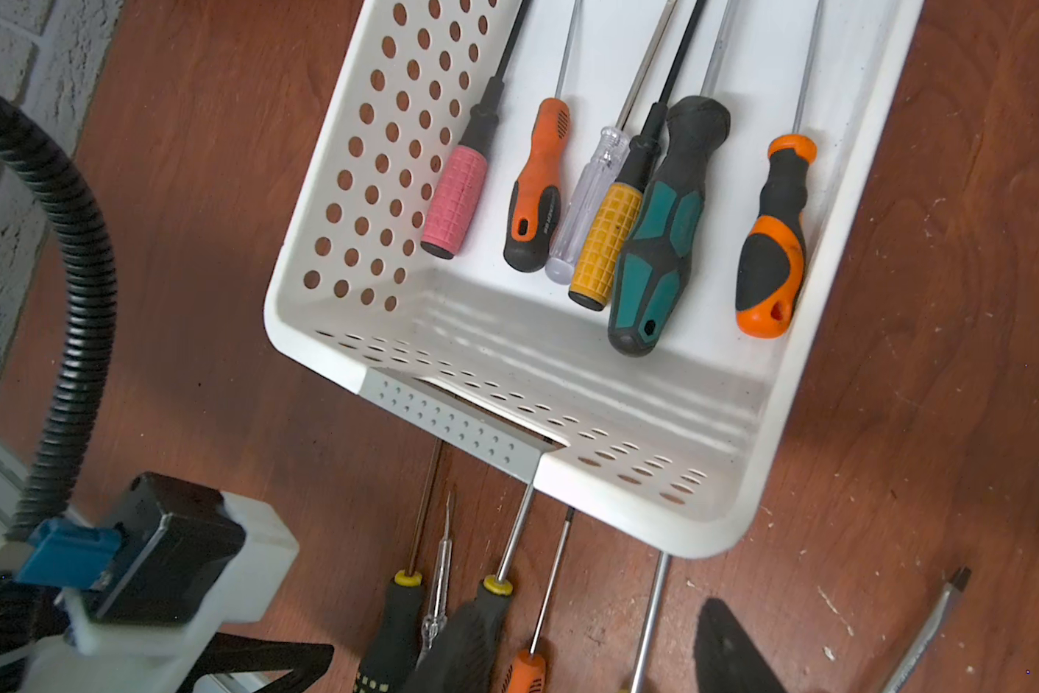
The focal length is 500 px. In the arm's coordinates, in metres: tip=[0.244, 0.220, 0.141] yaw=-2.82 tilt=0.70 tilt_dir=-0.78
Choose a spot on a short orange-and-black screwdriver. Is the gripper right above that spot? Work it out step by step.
Short orange-and-black screwdriver: pixel (537, 201)
Where the gripper would land: (650, 559)
Offset right in the picture ~ -0.066 m
Offset up in the picture ~ 0.136 m
Picture right, in the arm's axes = (cos(yaw), sin(yaw)) = (cos(-2.82), sin(-2.82)) = (-0.949, -0.316)
Picture up, in the arm's axes = (-sin(yaw), cos(yaw)) = (0.316, -0.949)
Move = offset right * picture right + offset up * picture up = -0.066 * (-0.949, -0.316) + 0.136 * (0.316, -0.949) = (0.106, -0.108) m
Goal = tip + move = (0.244, 0.220) + (0.106, -0.108) = (0.350, 0.112) m
Length of the move = sqrt(0.106**2 + (-0.108)**2) = 0.151 m
Lined up (within 0.02 m)? 0.151 >= 0.02, so no
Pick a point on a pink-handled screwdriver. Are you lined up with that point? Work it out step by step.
Pink-handled screwdriver: pixel (463, 174)
Where the gripper would land: (650, 559)
Offset right in the picture ~ -0.113 m
Offset up in the picture ~ 0.159 m
Picture right, in the arm's axes = (cos(yaw), sin(yaw)) = (cos(-2.82), sin(-2.82)) = (-0.949, -0.316)
Picture up, in the arm's axes = (-sin(yaw), cos(yaw)) = (0.316, -0.949)
Move = offset right * picture right + offset up * picture up = -0.113 * (-0.949, -0.316) + 0.159 * (0.316, -0.949) = (0.157, -0.115) m
Goal = tip + move = (0.244, 0.220) + (0.157, -0.115) = (0.401, 0.105) m
Length of the move = sqrt(0.157**2 + (-0.115)**2) = 0.195 m
Lined up (within 0.02 m)? 0.195 >= 0.02, so no
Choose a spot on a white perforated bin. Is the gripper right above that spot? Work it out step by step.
White perforated bin: pixel (463, 342)
Where the gripper would land: (650, 559)
Offset right in the picture ~ -0.123 m
Offset up in the picture ~ 0.078 m
Picture right, in the arm's axes = (cos(yaw), sin(yaw)) = (cos(-2.82), sin(-2.82)) = (-0.949, -0.316)
Picture up, in the arm's axes = (-sin(yaw), cos(yaw)) = (0.316, -0.949)
Move = offset right * picture right + offset up * picture up = -0.123 * (-0.949, -0.316) + 0.078 * (0.316, -0.949) = (0.141, -0.035) m
Goal = tip + move = (0.244, 0.220) + (0.141, -0.035) = (0.385, 0.185) m
Length of the move = sqrt(0.141**2 + (-0.035)**2) = 0.145 m
Lined up (within 0.02 m)? 0.145 >= 0.02, so no
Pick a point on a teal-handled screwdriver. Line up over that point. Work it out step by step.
Teal-handled screwdriver: pixel (654, 259)
Where the gripper would land: (650, 559)
Offset right in the picture ~ -0.008 m
Offset up in the picture ~ 0.100 m
Picture right, in the arm's axes = (cos(yaw), sin(yaw)) = (cos(-2.82), sin(-2.82)) = (-0.949, -0.316)
Picture up, in the arm's axes = (-sin(yaw), cos(yaw)) = (0.316, -0.949)
Move = offset right * picture right + offset up * picture up = -0.008 * (-0.949, -0.316) + 0.100 * (0.316, -0.949) = (0.039, -0.092) m
Goal = tip + move = (0.244, 0.220) + (0.039, -0.092) = (0.283, 0.128) m
Length of the move = sqrt(0.039**2 + (-0.092)**2) = 0.100 m
Lined up already (within 0.02 m)? 0.100 >= 0.02, so no
